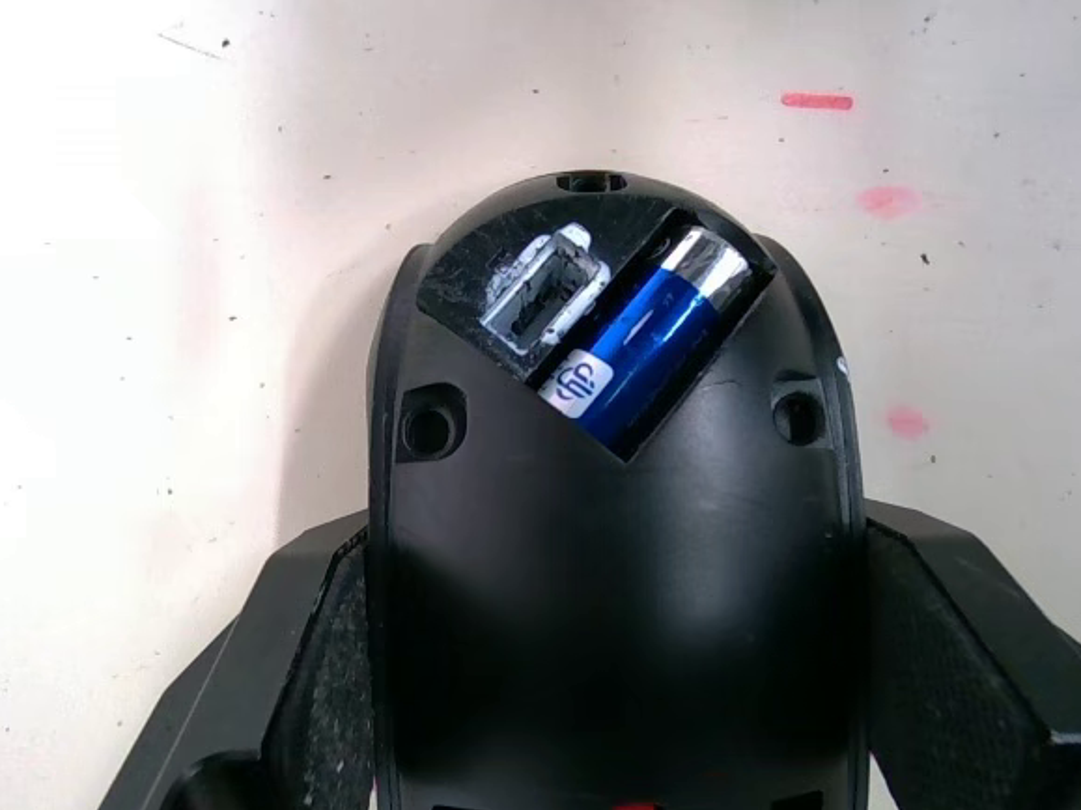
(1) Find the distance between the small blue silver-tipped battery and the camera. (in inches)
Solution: around 3.2 in
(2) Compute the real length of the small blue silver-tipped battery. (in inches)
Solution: around 1.0 in
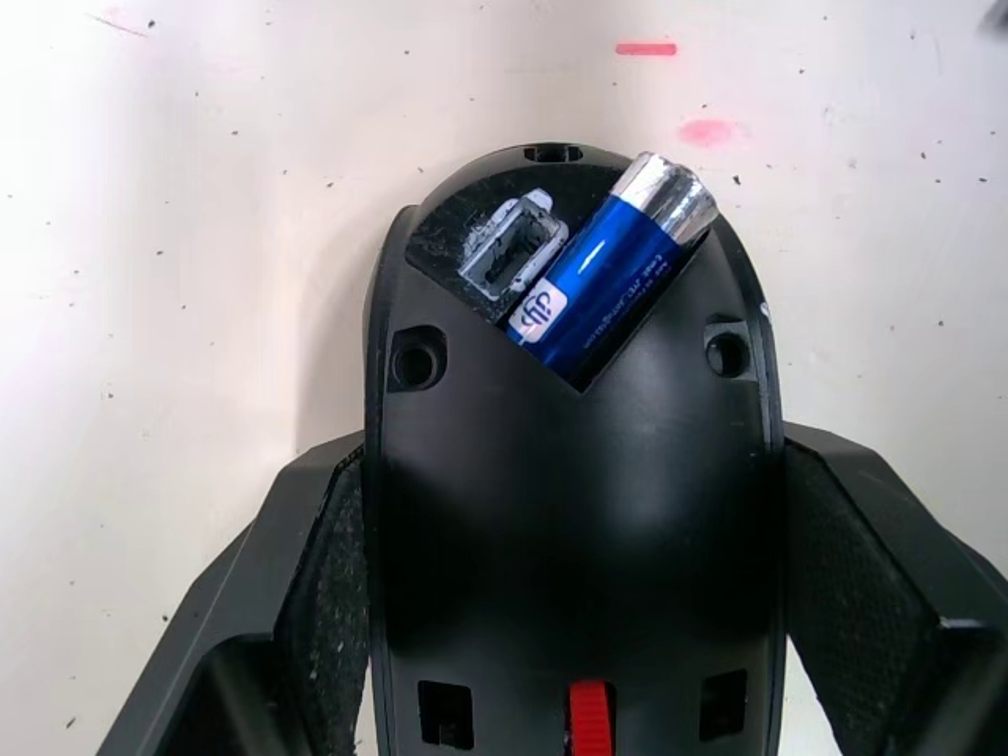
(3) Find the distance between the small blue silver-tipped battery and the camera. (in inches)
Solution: around 3.2 in
